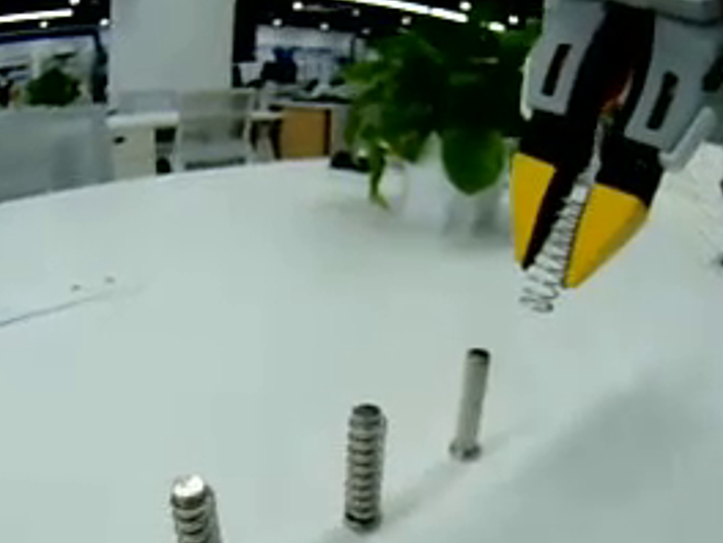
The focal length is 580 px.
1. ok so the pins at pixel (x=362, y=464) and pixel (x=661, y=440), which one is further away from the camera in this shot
pixel (x=661, y=440)
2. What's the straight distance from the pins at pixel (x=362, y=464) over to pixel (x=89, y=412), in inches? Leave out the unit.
7.3
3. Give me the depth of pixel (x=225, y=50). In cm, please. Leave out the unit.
520.1
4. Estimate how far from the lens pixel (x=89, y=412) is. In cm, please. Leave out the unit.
31.5
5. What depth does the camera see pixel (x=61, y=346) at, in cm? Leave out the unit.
39.3
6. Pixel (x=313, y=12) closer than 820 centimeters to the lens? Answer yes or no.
Yes
